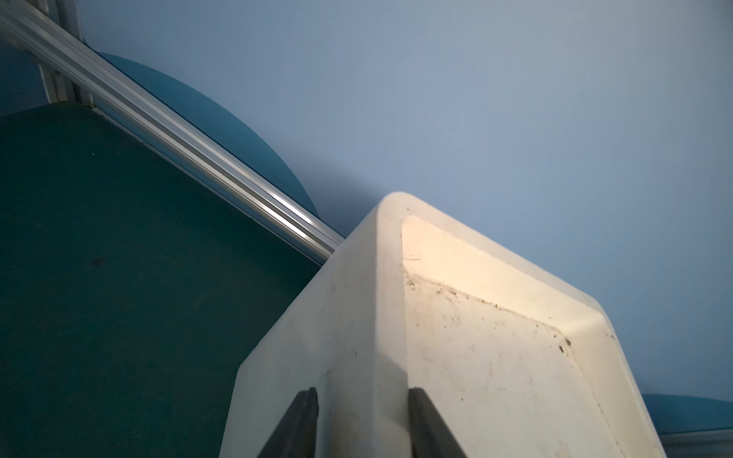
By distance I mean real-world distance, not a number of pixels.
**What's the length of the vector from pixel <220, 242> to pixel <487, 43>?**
Estimated: 36.8 centimetres.

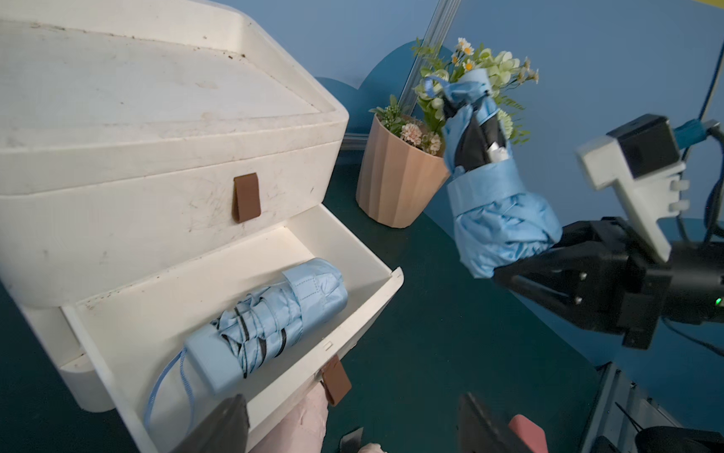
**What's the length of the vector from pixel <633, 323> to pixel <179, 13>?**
Estimated: 46.1 centimetres.

